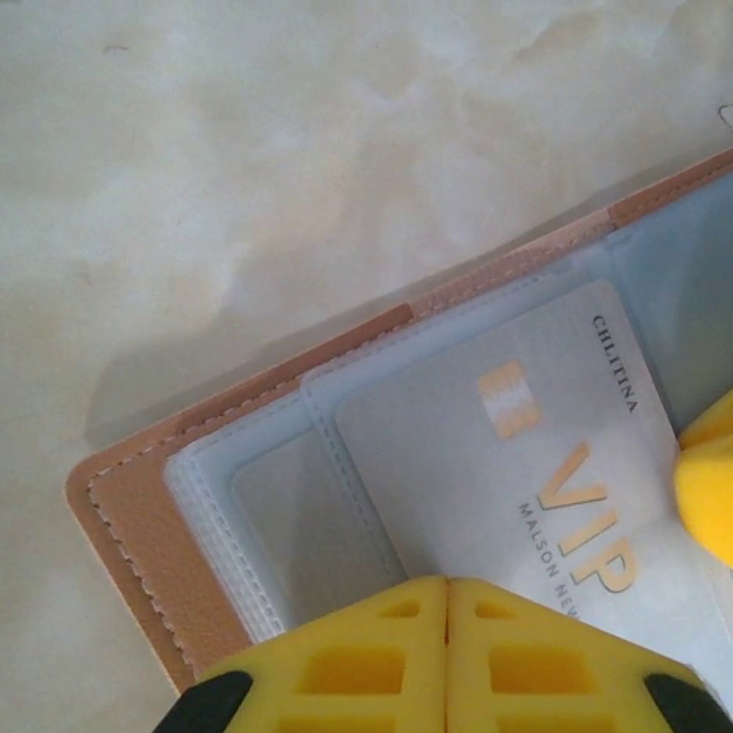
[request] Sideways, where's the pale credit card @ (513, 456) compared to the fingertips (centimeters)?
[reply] 1 to the right
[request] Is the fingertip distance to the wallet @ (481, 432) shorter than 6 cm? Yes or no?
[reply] yes
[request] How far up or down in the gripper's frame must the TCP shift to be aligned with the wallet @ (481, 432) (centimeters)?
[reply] 2 up
